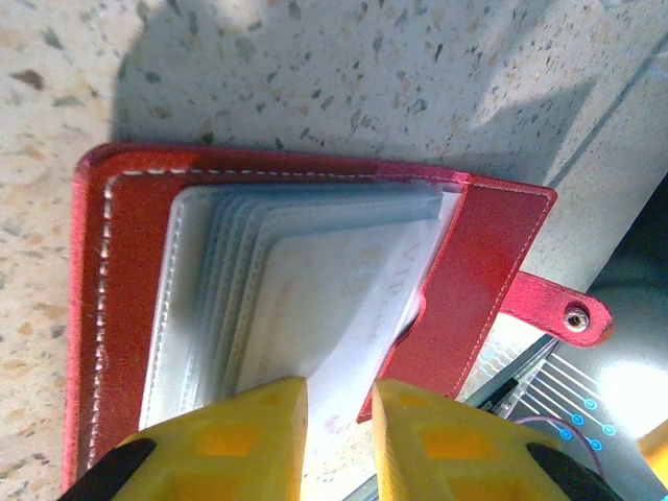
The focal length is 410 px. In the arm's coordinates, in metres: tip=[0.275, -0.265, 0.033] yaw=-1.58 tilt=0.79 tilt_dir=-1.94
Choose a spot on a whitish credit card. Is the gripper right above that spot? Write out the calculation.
Whitish credit card: at (355, 303)
Where the gripper would land: (315, 375)
Error right in the image ≈ 0.013 m
Error up in the image ≈ 0.016 m
Image right, in the arm's axes = (cos(yaw), sin(yaw)) = (cos(-1.58), sin(-1.58)) = (-0.009, -1.000)
Image up, in the arm's axes = (-sin(yaw), cos(yaw)) = (1.000, -0.009)
Move = error right × image right + error up × image up = 0.013 × (-0.009, -1.000) + 0.016 × (1.000, -0.009) = (0.016, -0.013) m
Target = tip + move = (0.275, -0.265) + (0.016, -0.013) = (0.291, -0.278) m
Length of the move = √(0.016² + (-0.013)²) = 0.021 m
Lined up (within 0.02 m)? 0.021 ≥ 0.02, so no
